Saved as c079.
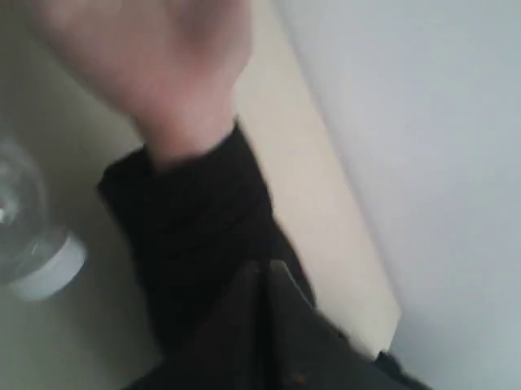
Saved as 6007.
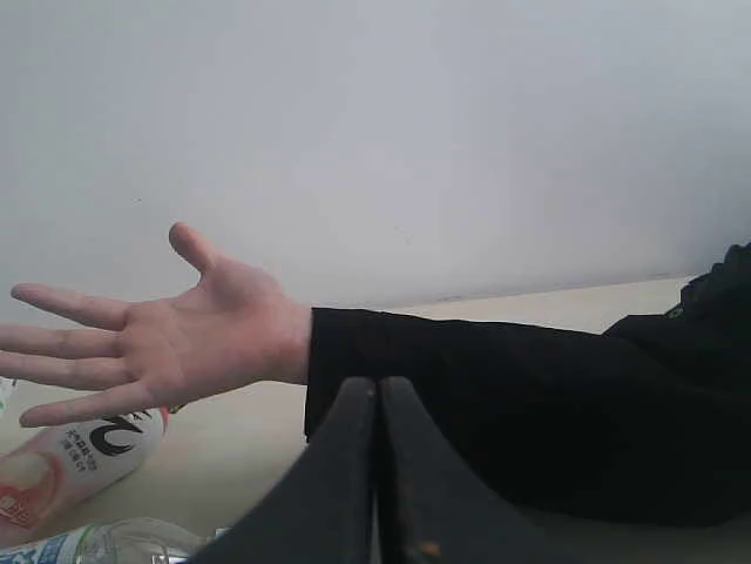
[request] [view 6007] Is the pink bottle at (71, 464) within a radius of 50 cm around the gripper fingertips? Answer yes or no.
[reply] Yes.
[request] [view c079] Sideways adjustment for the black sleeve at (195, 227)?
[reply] Left 3.2 cm.
